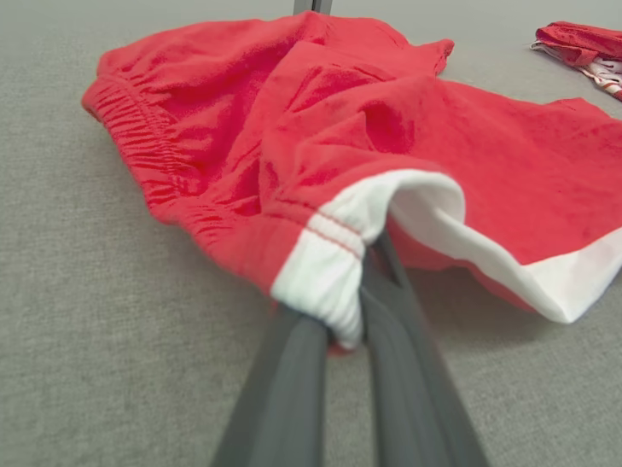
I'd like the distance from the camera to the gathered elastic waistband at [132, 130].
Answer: Around 17.5 cm.
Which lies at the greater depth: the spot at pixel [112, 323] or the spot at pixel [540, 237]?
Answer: the spot at pixel [540, 237]
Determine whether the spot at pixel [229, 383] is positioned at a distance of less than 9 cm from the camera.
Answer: nope
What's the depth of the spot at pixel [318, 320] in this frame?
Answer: The spot at pixel [318, 320] sits about 7.5 cm away.
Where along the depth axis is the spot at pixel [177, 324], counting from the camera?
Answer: Maybe 15.7 cm.
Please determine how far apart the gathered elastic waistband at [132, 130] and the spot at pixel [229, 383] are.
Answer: 10.6 cm
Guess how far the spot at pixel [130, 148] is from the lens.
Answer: About 17.2 cm.
